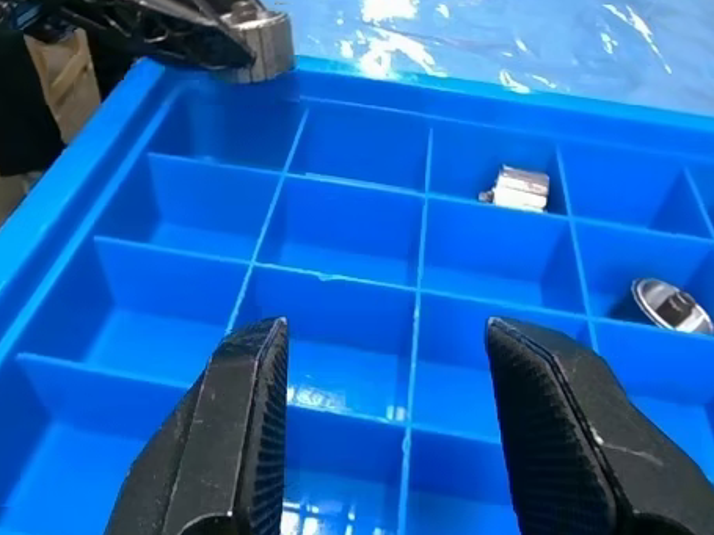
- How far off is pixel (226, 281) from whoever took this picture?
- 20 centimetres
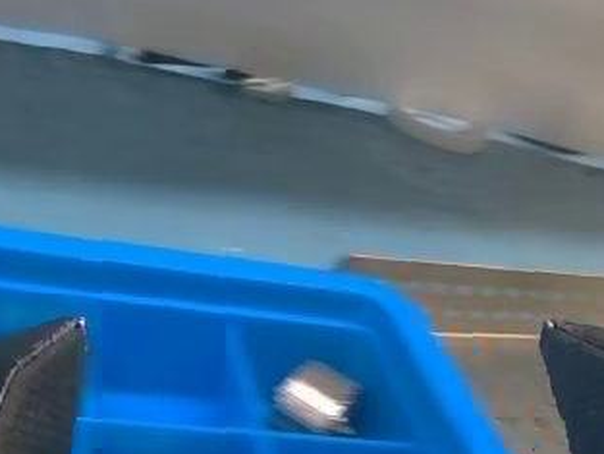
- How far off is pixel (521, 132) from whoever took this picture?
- 73 centimetres
